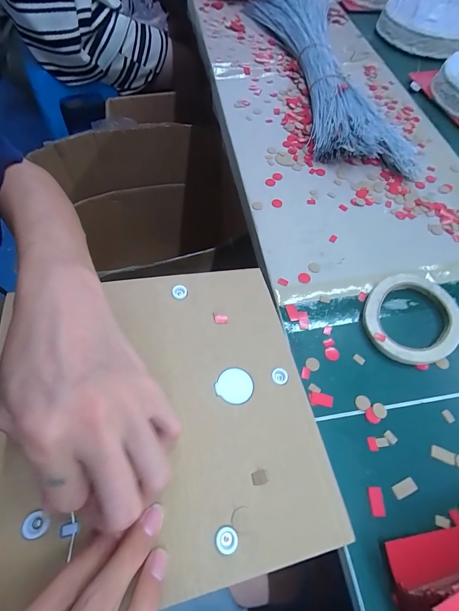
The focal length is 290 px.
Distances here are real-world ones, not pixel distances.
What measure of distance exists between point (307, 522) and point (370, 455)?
10.5 cm

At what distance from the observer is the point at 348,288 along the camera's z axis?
12.83 inches

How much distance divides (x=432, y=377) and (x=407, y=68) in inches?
27.96

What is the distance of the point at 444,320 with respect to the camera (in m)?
0.312

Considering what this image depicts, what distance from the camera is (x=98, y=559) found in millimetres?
145

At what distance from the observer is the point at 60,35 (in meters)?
0.923

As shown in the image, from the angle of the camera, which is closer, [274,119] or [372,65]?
[274,119]

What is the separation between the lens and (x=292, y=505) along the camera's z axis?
182 mm

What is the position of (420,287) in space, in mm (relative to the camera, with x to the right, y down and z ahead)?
(216, -19, 330)

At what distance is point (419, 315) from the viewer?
318 millimetres

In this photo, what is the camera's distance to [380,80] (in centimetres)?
54.3

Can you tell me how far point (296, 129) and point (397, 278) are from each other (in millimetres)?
284

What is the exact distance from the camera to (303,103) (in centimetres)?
48.8

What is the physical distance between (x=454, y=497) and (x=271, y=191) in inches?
14.77

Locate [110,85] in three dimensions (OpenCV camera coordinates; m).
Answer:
(-0.460, -0.846, 1.115)

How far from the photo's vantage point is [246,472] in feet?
0.618

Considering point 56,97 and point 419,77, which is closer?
point 419,77

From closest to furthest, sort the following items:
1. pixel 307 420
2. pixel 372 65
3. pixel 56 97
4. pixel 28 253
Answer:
pixel 28 253, pixel 307 420, pixel 372 65, pixel 56 97

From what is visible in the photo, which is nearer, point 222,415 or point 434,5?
point 222,415

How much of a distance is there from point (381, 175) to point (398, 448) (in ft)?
1.181

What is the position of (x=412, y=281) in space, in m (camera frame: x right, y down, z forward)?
(0.208, -0.027, 0.333)

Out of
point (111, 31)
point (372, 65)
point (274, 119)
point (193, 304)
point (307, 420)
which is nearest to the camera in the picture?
point (307, 420)

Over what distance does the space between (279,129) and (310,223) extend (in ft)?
0.647
